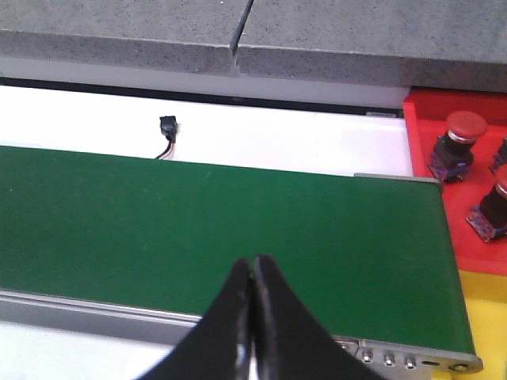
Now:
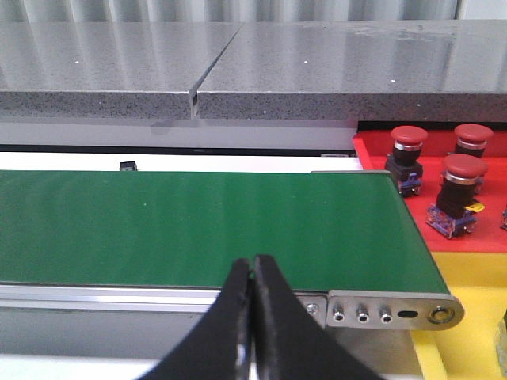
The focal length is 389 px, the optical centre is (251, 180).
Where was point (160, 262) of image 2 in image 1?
[207, 285]
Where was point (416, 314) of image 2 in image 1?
[438, 364]
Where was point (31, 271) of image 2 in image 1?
[95, 288]
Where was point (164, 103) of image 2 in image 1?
[202, 56]
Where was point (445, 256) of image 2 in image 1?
[477, 275]
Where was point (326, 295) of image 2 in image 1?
[358, 342]
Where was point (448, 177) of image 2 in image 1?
[498, 189]
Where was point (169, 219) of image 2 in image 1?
[213, 230]
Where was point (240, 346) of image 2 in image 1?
on the gripper
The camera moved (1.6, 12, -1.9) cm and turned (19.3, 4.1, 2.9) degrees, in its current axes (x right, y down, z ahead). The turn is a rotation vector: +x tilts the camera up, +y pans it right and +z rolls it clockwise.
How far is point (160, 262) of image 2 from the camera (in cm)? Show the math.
Same point in image 1: (207, 285)
Lens distortion: small
Corrected for the turn = (207, 285) rotated by (-19.3, -4.1, -2.9) degrees = (178, 452)
Shift in y = 452 − 262 = 190 px
Pixels from centre = 452 − 180 = 272 px
Depth = (focal length × move down − pixels from centre × move ahead) ÷ shift = (389 × 12 − 272 × (-1.9)) ÷ 190 = (4668 − (-516.8)) ÷ 190 = 5184.8 ÷ 190 = 27.3 cm
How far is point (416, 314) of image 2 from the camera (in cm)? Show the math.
Same point in image 1: (438, 364)
Lens distortion: small
Corrected for the turn = (438, 364) rotated by (-19.3, -4.1, -2.9) degrees = (462, 539)
Shift in y = 539 − 314 = 225 px
Pixels from centre = 539 − 180 = 359 px
Depth = (focal length × move down − pixels from centre × move ahead) ÷ shift = (389 × 12 − 359 × (-1.9)) ÷ 225 = (4668 − (-682.1)) ÷ 225 = 5350.1 ÷ 225 = 23.8 cm
